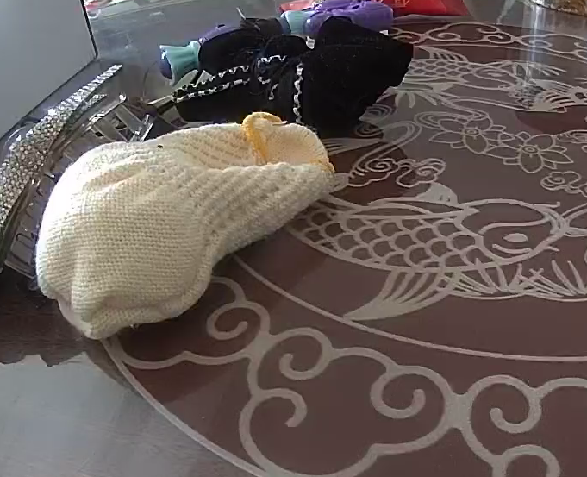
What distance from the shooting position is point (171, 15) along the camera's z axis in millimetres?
490

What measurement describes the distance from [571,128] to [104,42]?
0.43m

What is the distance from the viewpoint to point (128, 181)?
14.7 cm

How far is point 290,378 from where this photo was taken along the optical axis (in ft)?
0.46

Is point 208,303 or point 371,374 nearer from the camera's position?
point 371,374

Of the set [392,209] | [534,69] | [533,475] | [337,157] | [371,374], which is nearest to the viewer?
[533,475]

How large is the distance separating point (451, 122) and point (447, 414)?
0.485ft

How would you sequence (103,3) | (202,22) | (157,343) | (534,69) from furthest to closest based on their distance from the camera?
(103,3), (202,22), (534,69), (157,343)

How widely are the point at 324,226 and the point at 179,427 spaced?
8.5cm

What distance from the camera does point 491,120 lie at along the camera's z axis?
8.93 inches

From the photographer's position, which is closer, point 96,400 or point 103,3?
point 96,400

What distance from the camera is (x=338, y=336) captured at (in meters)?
0.15

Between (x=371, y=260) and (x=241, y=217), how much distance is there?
0.04 metres

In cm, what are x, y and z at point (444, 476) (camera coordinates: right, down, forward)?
(3.4, 5.4, 10.9)

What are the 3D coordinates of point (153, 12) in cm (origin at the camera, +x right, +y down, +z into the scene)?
(-15.9, -24.5, 52.3)

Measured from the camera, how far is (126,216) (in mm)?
142

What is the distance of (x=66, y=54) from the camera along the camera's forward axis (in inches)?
15.54

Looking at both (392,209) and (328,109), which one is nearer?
(392,209)

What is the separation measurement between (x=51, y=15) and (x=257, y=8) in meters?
0.18

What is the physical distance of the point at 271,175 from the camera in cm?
17.1

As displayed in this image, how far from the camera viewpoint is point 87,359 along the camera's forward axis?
163 mm

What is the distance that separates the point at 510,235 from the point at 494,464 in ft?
0.27

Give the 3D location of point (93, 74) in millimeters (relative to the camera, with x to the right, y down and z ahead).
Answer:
(-165, -136, 395)
